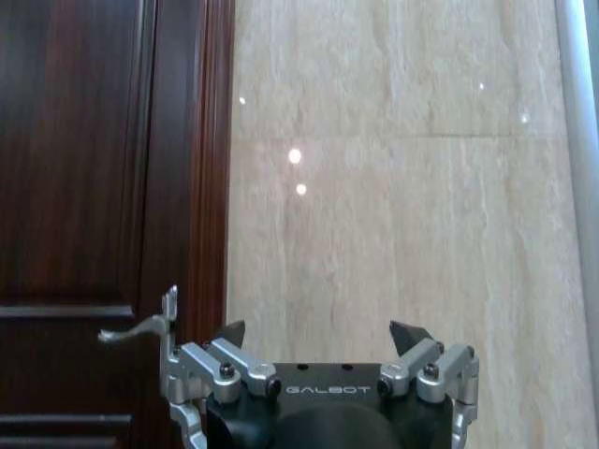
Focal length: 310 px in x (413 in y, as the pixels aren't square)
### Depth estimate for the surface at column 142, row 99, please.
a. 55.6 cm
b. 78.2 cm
a.

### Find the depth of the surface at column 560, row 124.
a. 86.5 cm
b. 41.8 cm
b.

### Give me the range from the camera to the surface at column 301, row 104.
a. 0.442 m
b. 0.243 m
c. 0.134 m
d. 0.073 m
a.

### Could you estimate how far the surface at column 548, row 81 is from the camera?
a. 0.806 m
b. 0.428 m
b.

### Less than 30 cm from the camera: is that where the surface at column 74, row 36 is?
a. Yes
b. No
b.

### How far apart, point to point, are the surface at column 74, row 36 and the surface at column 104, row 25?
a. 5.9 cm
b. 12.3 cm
a.

